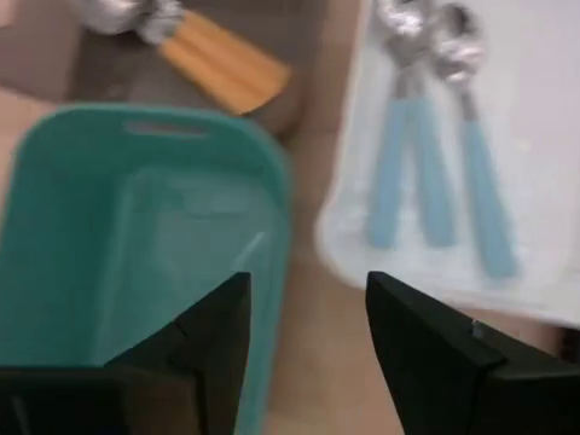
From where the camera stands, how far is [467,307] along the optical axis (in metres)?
0.226

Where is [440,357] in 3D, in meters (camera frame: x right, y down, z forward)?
(0.027, 0.025, 0.070)

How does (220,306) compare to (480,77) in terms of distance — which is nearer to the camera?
(220,306)

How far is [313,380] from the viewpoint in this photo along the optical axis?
0.236 meters

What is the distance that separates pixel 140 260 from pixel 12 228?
3.14 inches

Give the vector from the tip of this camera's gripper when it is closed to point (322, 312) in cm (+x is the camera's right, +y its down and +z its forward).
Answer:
(1.4, 3.8, 13.0)

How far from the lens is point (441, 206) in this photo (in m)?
0.227

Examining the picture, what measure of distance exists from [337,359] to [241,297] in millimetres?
168

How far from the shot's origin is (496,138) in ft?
0.749

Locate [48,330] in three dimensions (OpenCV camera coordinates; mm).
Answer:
(-143, 67, 223)

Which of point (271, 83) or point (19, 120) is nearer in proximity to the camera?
point (271, 83)

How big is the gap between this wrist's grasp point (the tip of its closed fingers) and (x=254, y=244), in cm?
13.9

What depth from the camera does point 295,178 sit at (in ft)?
0.819

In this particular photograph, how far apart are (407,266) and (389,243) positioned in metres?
0.016

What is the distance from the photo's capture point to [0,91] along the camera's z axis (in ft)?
0.962

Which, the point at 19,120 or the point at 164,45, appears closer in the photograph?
the point at 164,45

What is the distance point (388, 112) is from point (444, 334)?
0.192 m

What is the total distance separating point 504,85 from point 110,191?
25.0cm

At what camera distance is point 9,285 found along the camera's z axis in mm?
197

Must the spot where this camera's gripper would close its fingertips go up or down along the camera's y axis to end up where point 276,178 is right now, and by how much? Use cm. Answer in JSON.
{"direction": "up", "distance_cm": 3.8}

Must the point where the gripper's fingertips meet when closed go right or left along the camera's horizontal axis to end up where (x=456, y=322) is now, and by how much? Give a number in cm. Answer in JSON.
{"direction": "right", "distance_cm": 2.6}

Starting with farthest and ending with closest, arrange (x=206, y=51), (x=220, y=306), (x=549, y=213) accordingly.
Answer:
(x=206, y=51), (x=549, y=213), (x=220, y=306)

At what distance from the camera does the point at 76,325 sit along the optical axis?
24.2cm

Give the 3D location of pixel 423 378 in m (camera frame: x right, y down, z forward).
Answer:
(0.026, 0.031, 0.076)

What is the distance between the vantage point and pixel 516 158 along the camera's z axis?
0.225 meters

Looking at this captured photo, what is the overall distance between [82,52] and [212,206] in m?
0.157

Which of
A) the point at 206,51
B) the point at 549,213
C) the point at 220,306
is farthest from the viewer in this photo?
the point at 206,51
